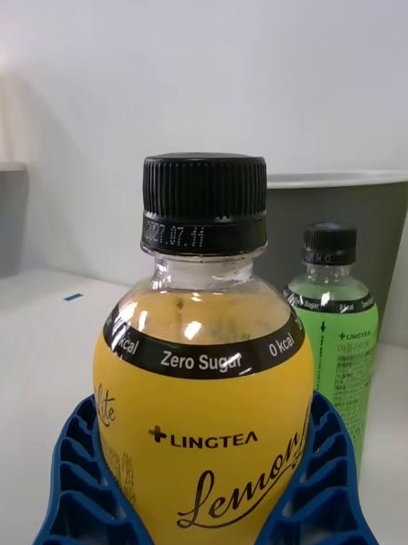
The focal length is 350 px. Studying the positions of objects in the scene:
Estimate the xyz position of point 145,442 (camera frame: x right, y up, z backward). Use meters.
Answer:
(-0.015, -0.044, -0.090)

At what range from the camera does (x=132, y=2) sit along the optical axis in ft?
1.796

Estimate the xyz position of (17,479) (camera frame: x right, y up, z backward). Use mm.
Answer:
(-157, -175, -292)

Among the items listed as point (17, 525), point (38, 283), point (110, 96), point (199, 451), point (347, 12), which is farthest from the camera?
point (38, 283)

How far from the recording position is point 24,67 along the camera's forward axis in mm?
730

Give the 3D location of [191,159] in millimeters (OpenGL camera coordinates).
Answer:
(-3, 28, -87)

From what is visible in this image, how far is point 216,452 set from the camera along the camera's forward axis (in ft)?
0.286

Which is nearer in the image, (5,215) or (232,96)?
(232,96)

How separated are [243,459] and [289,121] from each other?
46.2cm

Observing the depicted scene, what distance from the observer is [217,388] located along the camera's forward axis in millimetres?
85

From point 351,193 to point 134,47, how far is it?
487 millimetres

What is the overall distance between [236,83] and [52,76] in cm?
41.9

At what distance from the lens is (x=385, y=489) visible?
268 mm

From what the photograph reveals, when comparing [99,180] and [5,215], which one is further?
[5,215]

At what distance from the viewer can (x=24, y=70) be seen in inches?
28.88

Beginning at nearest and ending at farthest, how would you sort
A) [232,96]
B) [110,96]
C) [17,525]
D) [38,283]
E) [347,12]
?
1. [17,525]
2. [347,12]
3. [232,96]
4. [110,96]
5. [38,283]

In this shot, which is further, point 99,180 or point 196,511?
point 99,180

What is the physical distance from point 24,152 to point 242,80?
0.566 meters

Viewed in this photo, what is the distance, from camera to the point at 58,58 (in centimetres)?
67.1

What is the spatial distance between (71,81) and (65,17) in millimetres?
102

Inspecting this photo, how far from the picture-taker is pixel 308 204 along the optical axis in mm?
266

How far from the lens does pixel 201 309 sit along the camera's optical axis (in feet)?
0.303

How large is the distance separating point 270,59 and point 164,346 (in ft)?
1.584
